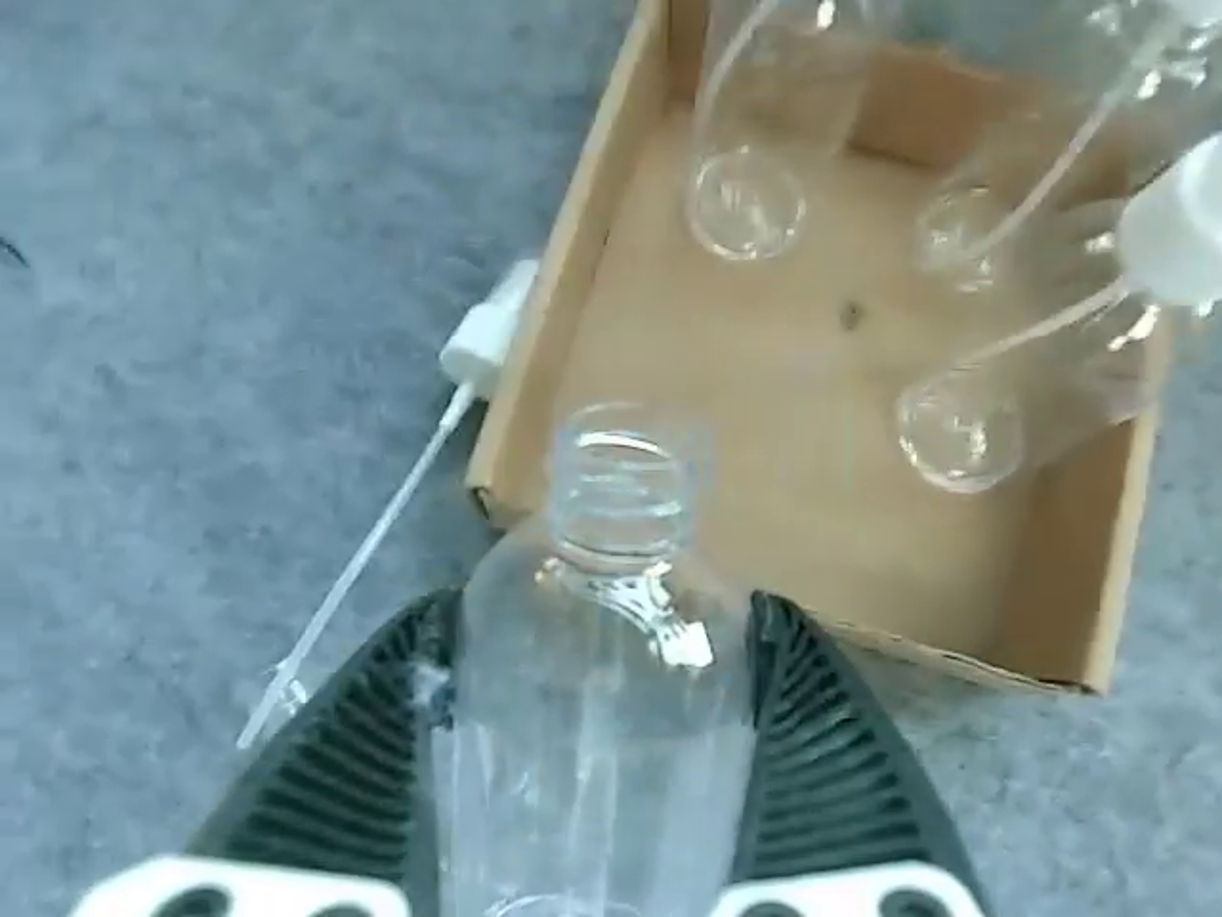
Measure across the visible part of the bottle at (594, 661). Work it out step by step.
Real span ~ 3.9 cm
Edges: (459, 661), (747, 661)
Apparent span = 747 - 459 = 288 px
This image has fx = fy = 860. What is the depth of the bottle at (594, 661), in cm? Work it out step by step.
Distance = focal length * real span / apparent span = 860 * 3.9 / 288 = 11.6 cm
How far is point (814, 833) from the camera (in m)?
0.084
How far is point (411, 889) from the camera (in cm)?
8.0
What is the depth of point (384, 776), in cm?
9.0
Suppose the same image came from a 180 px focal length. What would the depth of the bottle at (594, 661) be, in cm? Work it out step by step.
Distance = focal length * real span / apparent span = 180 * 3.9 / 288 = 2.4 cm
